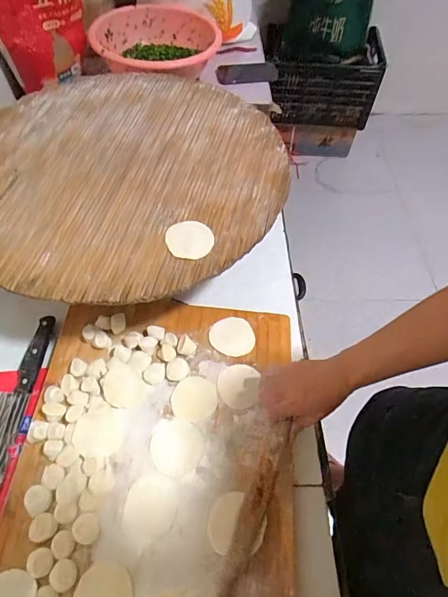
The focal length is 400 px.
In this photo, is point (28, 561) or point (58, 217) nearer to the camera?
point (28, 561)

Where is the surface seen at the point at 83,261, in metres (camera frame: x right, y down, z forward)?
(-0.196, -0.052, 0.544)

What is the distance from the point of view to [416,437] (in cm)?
58.4

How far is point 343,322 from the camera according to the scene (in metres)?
1.429

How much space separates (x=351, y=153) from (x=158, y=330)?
1.729 meters

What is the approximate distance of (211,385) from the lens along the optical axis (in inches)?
23.87

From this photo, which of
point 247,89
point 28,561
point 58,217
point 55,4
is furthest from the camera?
point 247,89

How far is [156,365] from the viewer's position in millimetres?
610

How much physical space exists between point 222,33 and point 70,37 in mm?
402

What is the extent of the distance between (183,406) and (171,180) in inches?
13.84

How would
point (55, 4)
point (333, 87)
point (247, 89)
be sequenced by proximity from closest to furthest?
point (55, 4)
point (247, 89)
point (333, 87)

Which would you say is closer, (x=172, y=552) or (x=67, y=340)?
(x=172, y=552)

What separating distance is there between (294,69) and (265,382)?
4.988 ft

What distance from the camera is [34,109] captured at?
725 mm

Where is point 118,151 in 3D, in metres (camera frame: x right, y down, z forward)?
(-0.176, -0.245, 0.655)

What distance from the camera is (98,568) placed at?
477mm

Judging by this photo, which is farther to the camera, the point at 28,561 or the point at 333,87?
the point at 333,87

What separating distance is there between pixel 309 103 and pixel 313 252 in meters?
0.690

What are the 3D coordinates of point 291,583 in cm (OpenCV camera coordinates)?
(7.8, 33.6, 48.2)

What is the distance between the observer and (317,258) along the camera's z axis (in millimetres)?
1645

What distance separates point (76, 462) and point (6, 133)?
0.564 meters

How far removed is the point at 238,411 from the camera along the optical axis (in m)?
0.588

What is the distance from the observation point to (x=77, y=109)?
0.735 metres
